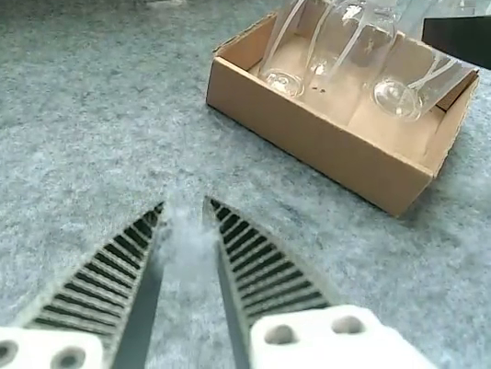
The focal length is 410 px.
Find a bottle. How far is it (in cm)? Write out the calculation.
Location: (357, 33)
Endpoints: (339, 3), (395, 30)
Size in the image = √((395 − 339)² + (30 − 3)²) = 62 px
Real size ≈ 3.7 cm
Depth = focal length × real size / size in the image = 410 × 3.7 / 62 = 24.5 cm
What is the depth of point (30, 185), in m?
0.238
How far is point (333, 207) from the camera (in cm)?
26.1
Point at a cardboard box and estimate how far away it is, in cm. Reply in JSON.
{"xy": [383, 157], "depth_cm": 24.2}
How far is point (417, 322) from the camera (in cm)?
21.6
